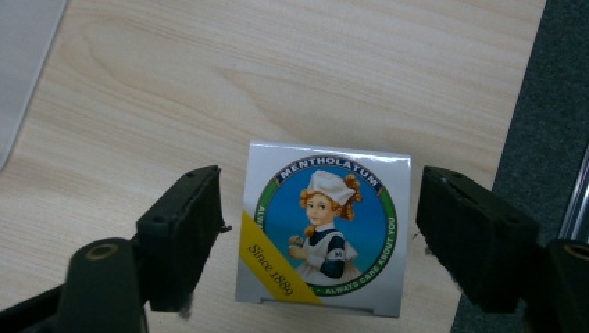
Give me the depth of the small square box located at 322,229. [mm] Answer: ~82 millimetres
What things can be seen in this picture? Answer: A small white box with a picture of a girl on it, black gripper fingers, a light wooden surface, a dark grey textured surface and part of a pale object in the top left corner.
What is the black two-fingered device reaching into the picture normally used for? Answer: Gripping and picking up objects
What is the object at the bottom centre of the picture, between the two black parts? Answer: A small Mentholatum box
